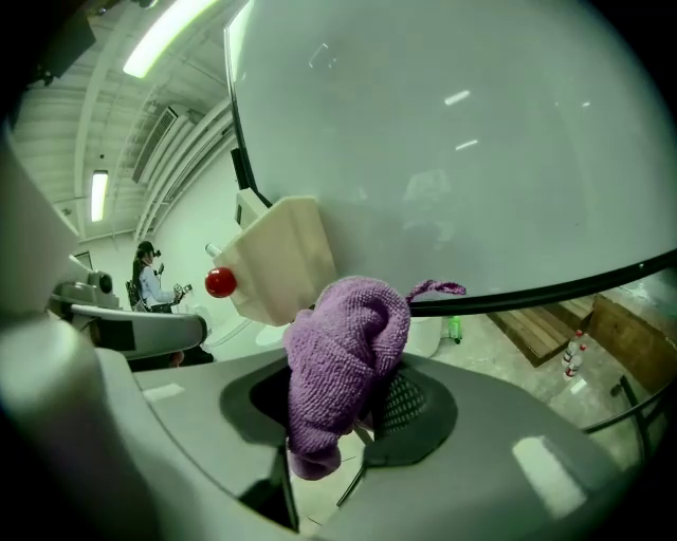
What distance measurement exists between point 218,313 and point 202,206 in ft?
5.590

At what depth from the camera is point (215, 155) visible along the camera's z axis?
149.8 centimetres

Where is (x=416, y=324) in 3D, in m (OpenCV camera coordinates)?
(0.474, 0.361, 0.913)

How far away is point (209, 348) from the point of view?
3.721 feet

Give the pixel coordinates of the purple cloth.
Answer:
(342, 355)

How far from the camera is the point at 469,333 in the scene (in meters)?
0.946

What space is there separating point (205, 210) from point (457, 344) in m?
3.249

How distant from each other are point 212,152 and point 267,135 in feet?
7.833

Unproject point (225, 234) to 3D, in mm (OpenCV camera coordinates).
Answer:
(-1561, -453, 1899)

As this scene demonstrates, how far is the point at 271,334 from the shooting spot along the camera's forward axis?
1.137m

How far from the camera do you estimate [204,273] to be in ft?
7.242

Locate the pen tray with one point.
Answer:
(278, 260)

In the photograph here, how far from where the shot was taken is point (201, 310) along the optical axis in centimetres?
188.1

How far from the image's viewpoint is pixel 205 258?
211.7 cm

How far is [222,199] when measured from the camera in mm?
1754
